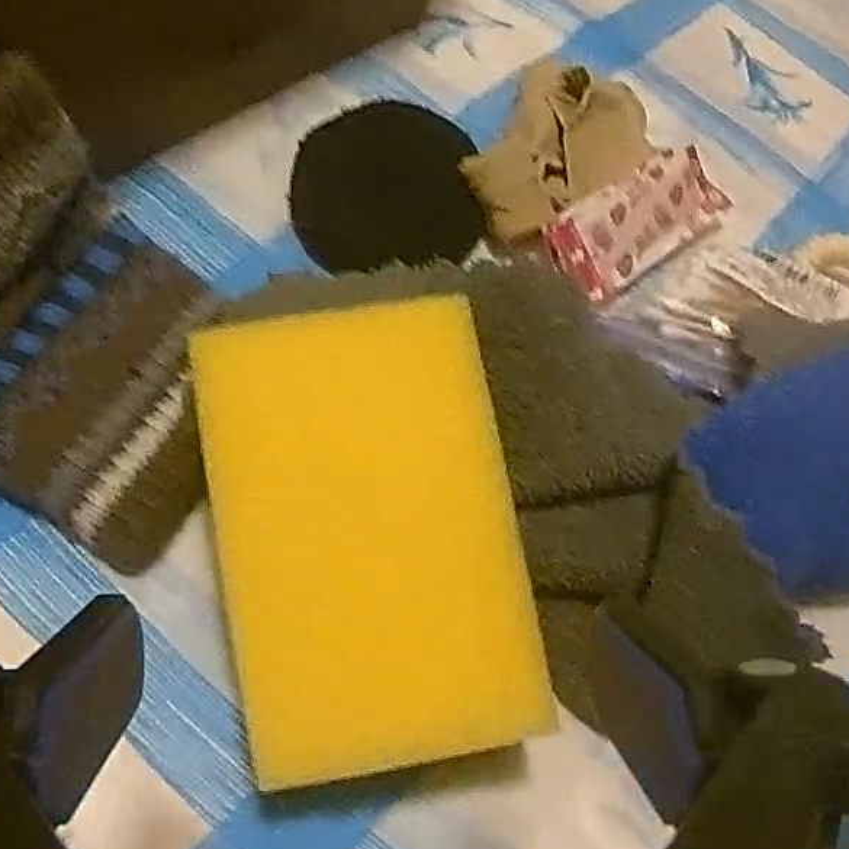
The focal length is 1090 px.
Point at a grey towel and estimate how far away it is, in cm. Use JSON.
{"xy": [589, 391], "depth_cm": 28.8}
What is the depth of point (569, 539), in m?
0.28
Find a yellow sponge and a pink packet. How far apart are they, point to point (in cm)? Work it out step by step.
Yellow sponge: pixel (364, 536), depth ≈ 24.2 cm
Pink packet: pixel (633, 216), depth ≈ 37.5 cm
Difference across the image ≈ 13.1 cm
Depth difference = 37.5 - 24.2 = 13.3 cm
Distance = √(difference across the image² + depth difference²) = √(13.1² + 13.3²) = 18.7 cm
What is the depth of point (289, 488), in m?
0.24
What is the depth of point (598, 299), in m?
0.37
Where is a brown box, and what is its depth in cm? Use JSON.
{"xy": [52, 13], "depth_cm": 27.6}
